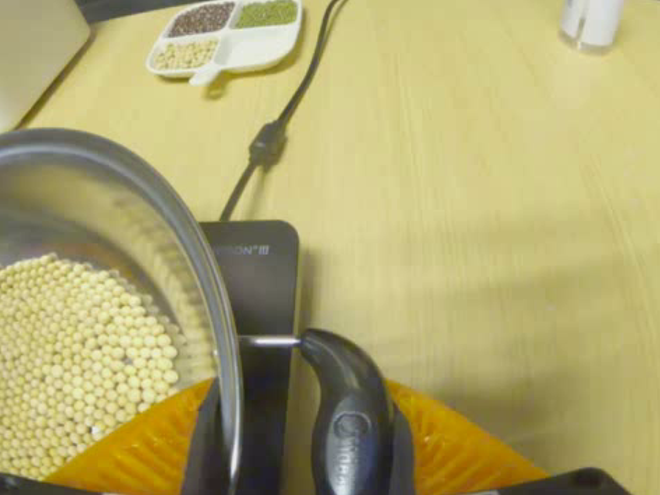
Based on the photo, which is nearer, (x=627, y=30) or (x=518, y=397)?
(x=518, y=397)

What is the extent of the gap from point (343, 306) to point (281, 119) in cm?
17.5

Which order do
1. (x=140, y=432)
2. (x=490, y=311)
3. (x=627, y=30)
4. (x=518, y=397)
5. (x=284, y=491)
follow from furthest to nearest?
(x=627, y=30), (x=490, y=311), (x=518, y=397), (x=284, y=491), (x=140, y=432)

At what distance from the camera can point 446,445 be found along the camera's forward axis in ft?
0.339

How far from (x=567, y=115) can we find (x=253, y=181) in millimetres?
264

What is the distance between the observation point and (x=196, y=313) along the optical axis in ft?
0.546

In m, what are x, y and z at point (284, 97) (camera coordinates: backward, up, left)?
(-0.349, 0.140, 0.036)

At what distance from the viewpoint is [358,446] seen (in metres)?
0.107

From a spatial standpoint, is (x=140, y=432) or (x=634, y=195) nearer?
(x=140, y=432)

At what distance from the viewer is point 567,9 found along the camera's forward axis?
342 mm

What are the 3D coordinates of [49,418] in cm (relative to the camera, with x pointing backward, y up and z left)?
(-17.5, -10.1, 13.4)

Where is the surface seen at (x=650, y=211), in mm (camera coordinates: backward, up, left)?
(-269, 22, -239)

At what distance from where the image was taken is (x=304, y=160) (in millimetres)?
315

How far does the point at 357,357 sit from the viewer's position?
128mm

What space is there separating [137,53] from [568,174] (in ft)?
1.413

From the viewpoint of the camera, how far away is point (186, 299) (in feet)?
0.565

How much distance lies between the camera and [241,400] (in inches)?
4.72

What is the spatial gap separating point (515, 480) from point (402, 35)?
429 mm

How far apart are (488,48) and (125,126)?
0.349m

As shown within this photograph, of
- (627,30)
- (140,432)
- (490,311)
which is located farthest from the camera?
(627,30)

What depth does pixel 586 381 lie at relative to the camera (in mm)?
216

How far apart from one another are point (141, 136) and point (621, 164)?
1.274 feet

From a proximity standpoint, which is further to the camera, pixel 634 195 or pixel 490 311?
pixel 634 195
